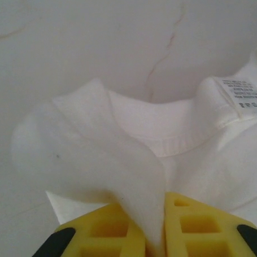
Robot, is the label located at (x=245, y=93) under 50 millimetres from your finger tips?
Options: Yes | No
No
Is the collar located at (x=169, y=146) still farther away than 100 millimetres along the line the tool tip is pointing?
Options: Yes | No
No
How far is the collar located at (x=169, y=146) laterally from where the fingertips are in millimetres?
9 millimetres to the right.
